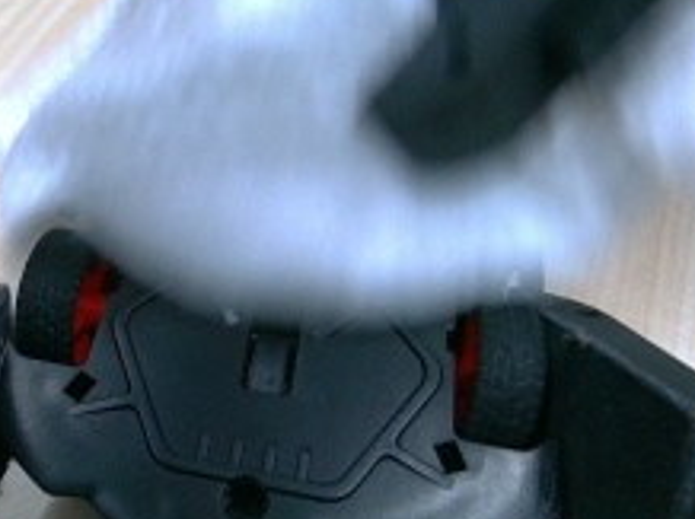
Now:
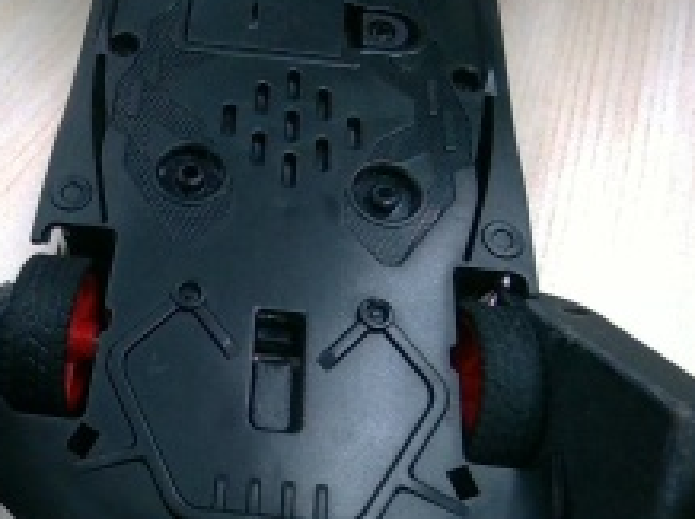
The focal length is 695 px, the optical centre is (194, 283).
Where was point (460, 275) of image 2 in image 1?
moved
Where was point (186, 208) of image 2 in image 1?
moved
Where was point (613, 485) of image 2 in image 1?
on the gripper
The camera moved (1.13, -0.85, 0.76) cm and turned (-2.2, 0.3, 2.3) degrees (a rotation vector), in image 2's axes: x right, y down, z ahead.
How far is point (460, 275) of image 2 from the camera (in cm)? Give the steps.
Match in image 1: it moved, so can't triangulate
Estimated depth: about 8.4 cm
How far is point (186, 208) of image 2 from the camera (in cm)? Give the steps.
Match in image 1: it moved, so can't triangulate
Estimated depth: about 8.6 cm
